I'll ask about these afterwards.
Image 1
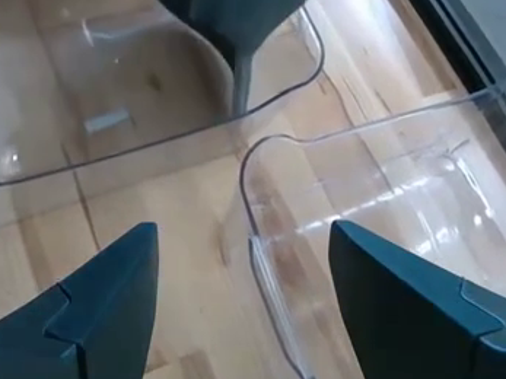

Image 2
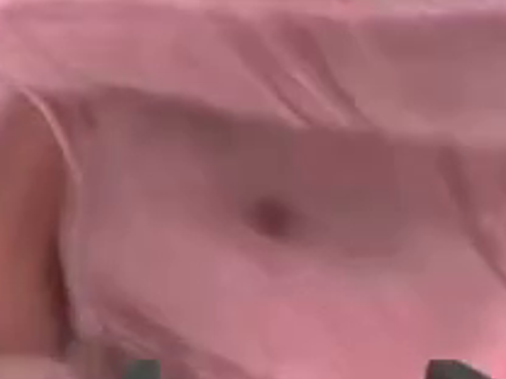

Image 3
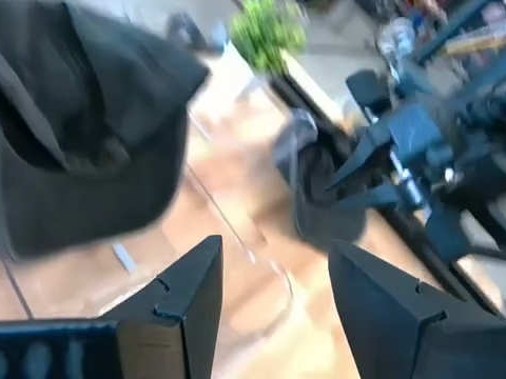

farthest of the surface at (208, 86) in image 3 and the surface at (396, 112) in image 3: surface at (208, 86) in image 3
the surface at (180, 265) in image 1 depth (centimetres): 32.8
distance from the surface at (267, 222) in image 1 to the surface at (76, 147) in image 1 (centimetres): 15.1
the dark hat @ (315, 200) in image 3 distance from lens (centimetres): 53.8
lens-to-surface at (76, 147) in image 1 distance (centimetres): 33.5
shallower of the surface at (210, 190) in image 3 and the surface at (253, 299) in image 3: surface at (253, 299) in image 3
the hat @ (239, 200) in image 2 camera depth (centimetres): 14.2
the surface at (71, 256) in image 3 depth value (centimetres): 30.6
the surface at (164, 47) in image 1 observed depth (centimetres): 38.5
